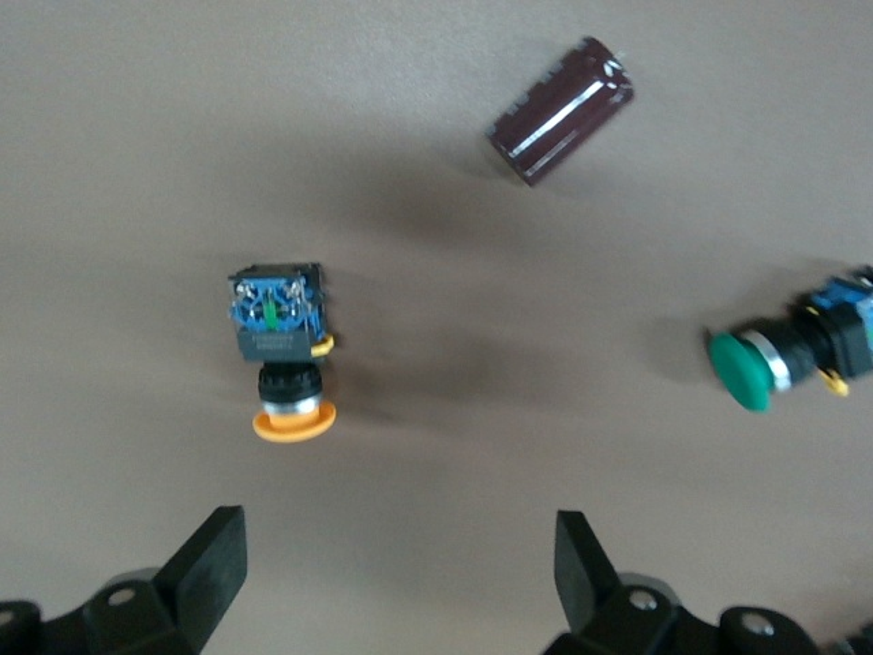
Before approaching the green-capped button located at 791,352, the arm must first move 163 millimetres to the right and 42 millimetres up.
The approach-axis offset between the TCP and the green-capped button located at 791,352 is 65 millimetres.
